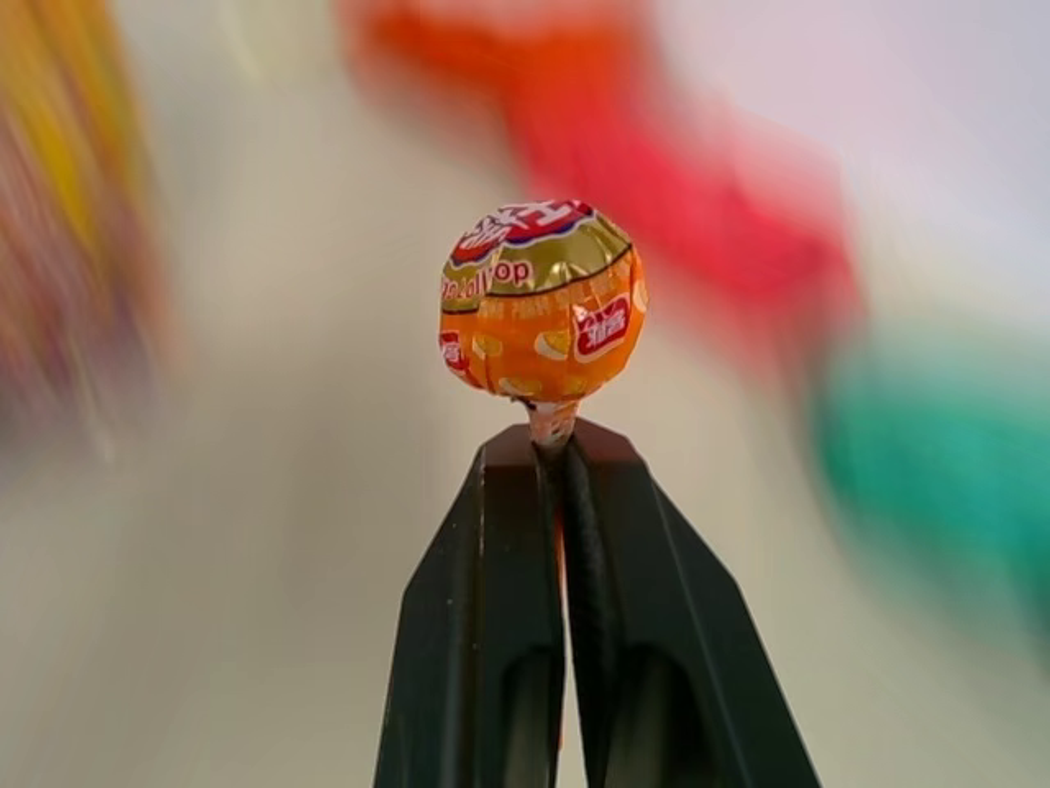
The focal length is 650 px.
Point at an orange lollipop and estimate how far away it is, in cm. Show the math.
Location: (542, 299)
Edges: (510, 400), (573, 201)
Size in pixels = √((573 - 510)² + (400 - 201)²) = 209 px
Actual size ≈ 2.8 cm
Depth = focal length · actual size / size in pixels = 650 · 2.8 / 209 = 8.7 cm
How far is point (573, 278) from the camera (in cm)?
8.2
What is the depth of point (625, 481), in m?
0.08
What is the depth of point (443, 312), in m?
0.09
